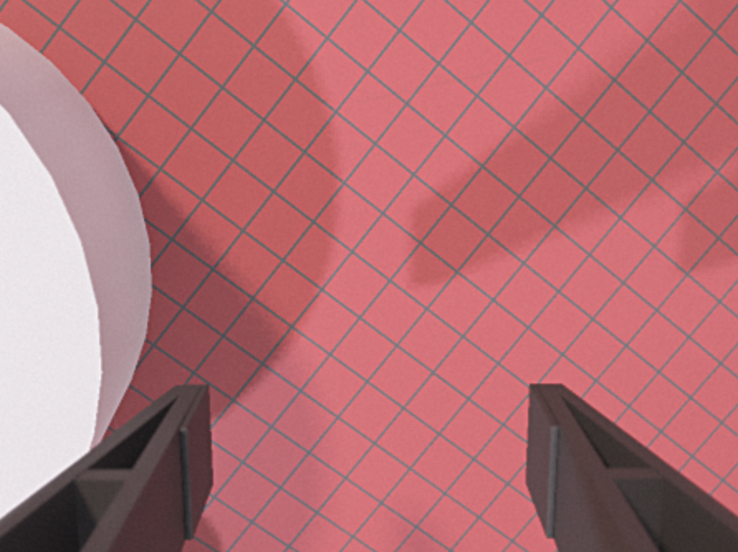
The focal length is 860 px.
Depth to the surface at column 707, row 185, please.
Somewhere near 17.6cm.
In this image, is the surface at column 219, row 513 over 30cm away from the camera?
no
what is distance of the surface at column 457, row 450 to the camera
That's 18.4cm.
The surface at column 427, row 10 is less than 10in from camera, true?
yes
